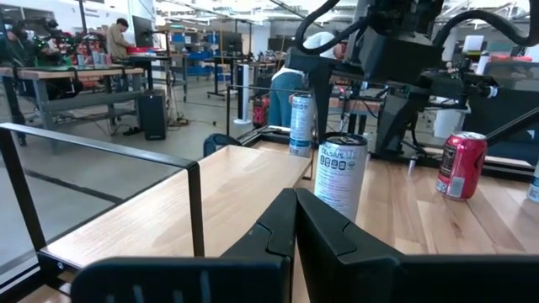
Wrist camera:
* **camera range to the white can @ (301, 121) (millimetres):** 669
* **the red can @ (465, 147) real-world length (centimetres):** 13
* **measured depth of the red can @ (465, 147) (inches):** 19
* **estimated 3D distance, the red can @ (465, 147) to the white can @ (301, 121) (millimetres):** 336
